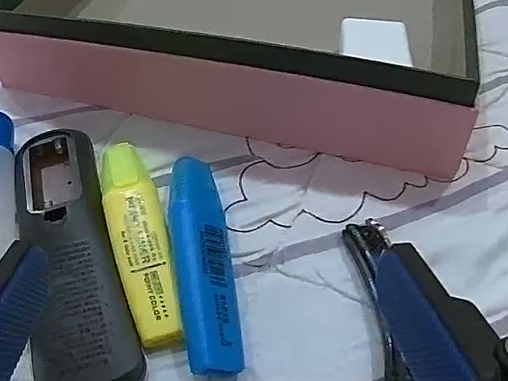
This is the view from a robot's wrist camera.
Q: In the image, should the shallow box at column 198, row 2 move up or down to reach the blue highlighter at column 198, row 227?
A: down
Q: Hey, how would you shift the yellow highlighter at column 131, row 206 so it ends up where the shallow box at column 198, row 2 is? Use the camera's left/right, up/down and forward/back. Report lengths in inches. Use signs: + is left and down and forward.
A: -1.1, -4.8, +5.2
Q: Is the yellow highlighter at column 131, row 206 more than 0.4in wide from edge to edge?
A: yes
Q: Toward the shallow box at column 198, row 2: does the blue highlighter at column 198, row 227 go closer to the camera or farther from the camera?
A: farther
